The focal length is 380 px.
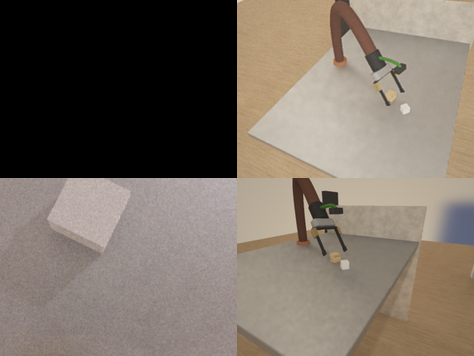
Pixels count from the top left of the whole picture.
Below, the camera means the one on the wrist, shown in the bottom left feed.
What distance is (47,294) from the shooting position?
8.45 inches

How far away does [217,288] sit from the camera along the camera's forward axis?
0.22 metres

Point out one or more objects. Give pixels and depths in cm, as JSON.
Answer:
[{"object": "block", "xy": [88, 208], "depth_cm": 18.8}]

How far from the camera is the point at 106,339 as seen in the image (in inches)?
8.49

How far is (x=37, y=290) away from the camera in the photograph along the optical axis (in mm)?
214

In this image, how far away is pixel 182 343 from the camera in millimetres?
219

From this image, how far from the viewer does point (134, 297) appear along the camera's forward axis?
0.22m

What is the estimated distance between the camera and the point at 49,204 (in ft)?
0.71
